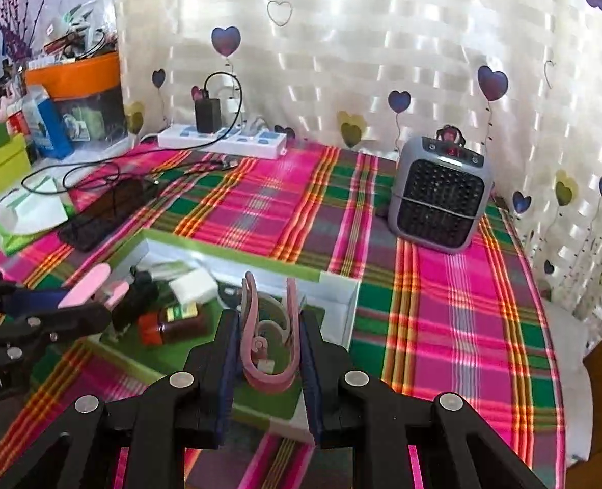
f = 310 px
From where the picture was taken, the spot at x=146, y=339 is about 8.8 in away.
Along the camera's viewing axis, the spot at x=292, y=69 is 20.4 in out.
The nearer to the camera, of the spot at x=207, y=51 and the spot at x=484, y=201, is the spot at x=484, y=201.
